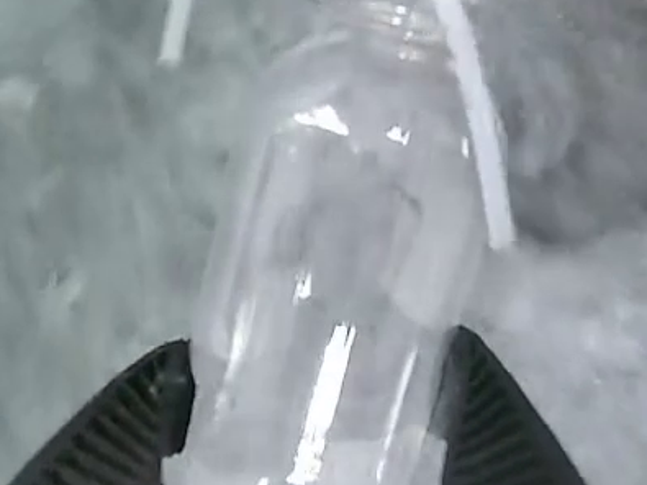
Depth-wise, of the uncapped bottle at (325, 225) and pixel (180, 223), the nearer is the uncapped bottle at (325, 225).
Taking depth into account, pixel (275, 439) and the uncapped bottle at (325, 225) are 4.1 centimeters apart.
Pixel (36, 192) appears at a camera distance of 15.7 centimeters.
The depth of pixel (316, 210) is 13.1 centimeters.
